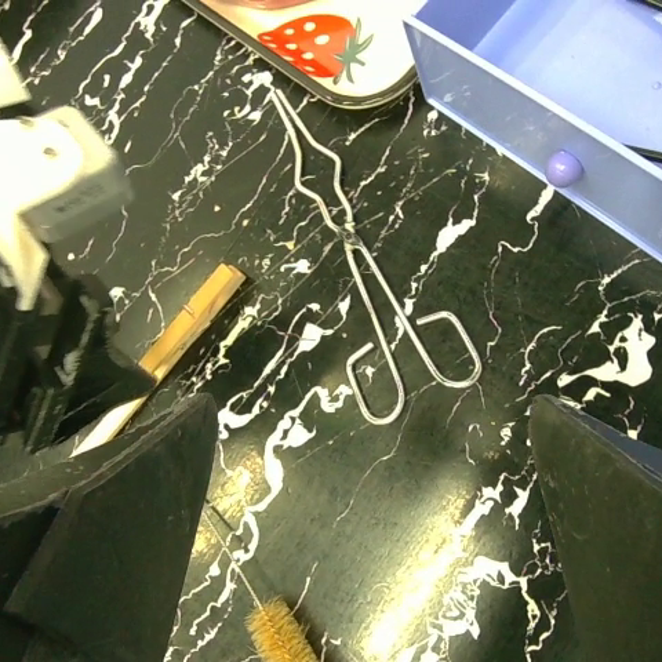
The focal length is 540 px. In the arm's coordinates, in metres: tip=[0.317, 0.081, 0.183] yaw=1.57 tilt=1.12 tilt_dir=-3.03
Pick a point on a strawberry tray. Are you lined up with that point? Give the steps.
Strawberry tray: pixel (342, 48)
Spot straight below the gripper: (445, 438)
Gap right in the image: about -0.059 m
Gap up in the image: about 0.269 m
Image right, in the arm's axes = (cos(yaw), sin(yaw)) = (cos(1.57), sin(1.57)) = (0.001, 1.000)
Image up, in the arm's axes = (-sin(yaw), cos(yaw)) = (-1.000, 0.001)
Move = gap right * image right + gap up * image up = -0.059 * (0.001, 1.000) + 0.269 * (-1.000, 0.001) = (-0.269, -0.059) m
New position = tip + move = (0.317, 0.081) + (-0.269, -0.059) = (0.048, 0.022) m
Length of the move = sqrt((-0.269)^2 + (-0.059)^2) = 0.275 m
Lined up (within 0.02 m)? 0.275 >= 0.02, so no
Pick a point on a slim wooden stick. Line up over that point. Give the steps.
Slim wooden stick: pixel (208, 302)
Spot straight below the gripper: (445, 438)
Gap right in the image: about -0.147 m
Gap up in the image: about 0.089 m
Image right, in the arm's axes = (cos(yaw), sin(yaw)) = (cos(1.57), sin(1.57)) = (0.001, 1.000)
Image up, in the arm's axes = (-sin(yaw), cos(yaw)) = (-1.000, 0.001)
Move = gap right * image right + gap up * image up = -0.147 * (0.001, 1.000) + 0.089 * (-1.000, 0.001) = (-0.089, -0.147) m
New position = tip + move = (0.317, 0.081) + (-0.089, -0.147) = (0.228, -0.066) m
Length of the move = sqrt((-0.089)^2 + (-0.147)^2) = 0.172 m
Lined up already (within 0.02 m)? 0.172 >= 0.02, so no
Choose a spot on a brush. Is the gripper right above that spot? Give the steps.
Brush: pixel (276, 630)
Spot straight below the gripper: (445, 438)
Gap right in the image: about -0.097 m
Gap up in the image: about -0.105 m
Image right, in the arm's axes = (cos(yaw), sin(yaw)) = (cos(1.57), sin(1.57)) = (0.001, 1.000)
Image up, in the arm's axes = (-sin(yaw), cos(yaw)) = (-1.000, 0.001)
Move = gap right * image right + gap up * image up = -0.097 * (0.001, 1.000) + (-0.105) * (-1.000, 0.001) = (0.105, -0.097) m
New position = tip + move = (0.317, 0.081) + (0.105, -0.097) = (0.422, -0.016) m
Length of the move = sqrt(0.105^2 + (-0.097)^2) = 0.143 m
Lined up (within 0.02 m)? 0.143 >= 0.02, so no
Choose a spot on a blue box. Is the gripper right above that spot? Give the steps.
Blue box: pixel (585, 79)
Spot straight below the gripper: (445, 438)
Gap right in the image: about 0.097 m
Gap up in the image: about 0.213 m
Image right, in the arm's axes = (cos(yaw), sin(yaw)) = (cos(1.57), sin(1.57)) = (0.001, 1.000)
Image up, in the arm's axes = (-sin(yaw), cos(yaw)) = (-1.000, 0.001)
Move = gap right * image right + gap up * image up = 0.097 * (0.001, 1.000) + 0.213 * (-1.000, 0.001) = (-0.213, 0.097) m
New position = tip + move = (0.317, 0.081) + (-0.213, 0.097) = (0.104, 0.178) m
Length of the move = sqrt((-0.213)^2 + 0.097^2) = 0.234 m
Lined up (within 0.02 m)? 0.234 >= 0.02, so no
